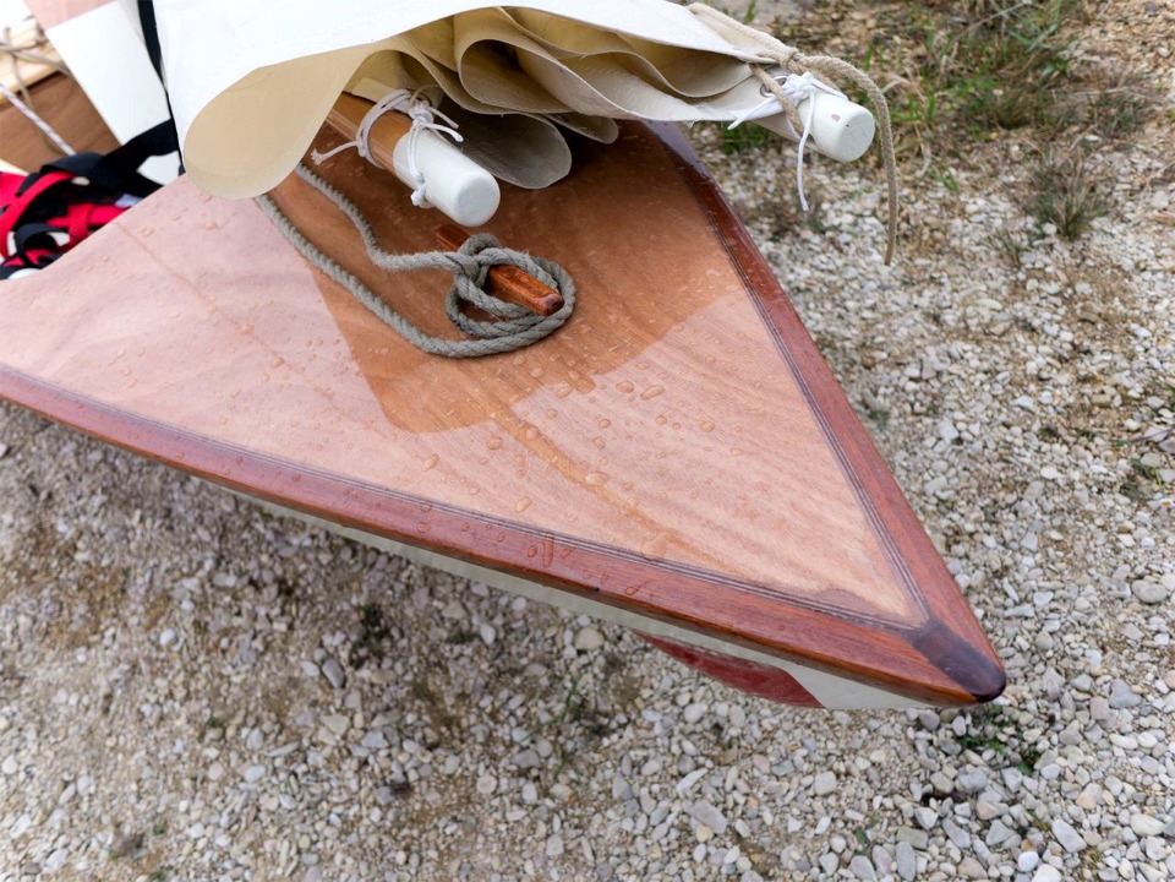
Across, is the white spar end cap at (831, 126) bigger than 2 centimeters? Yes or no?
yes
Across, is the white rope knot at (414, 132) bigger than 7 centimeters? Yes or no?
yes
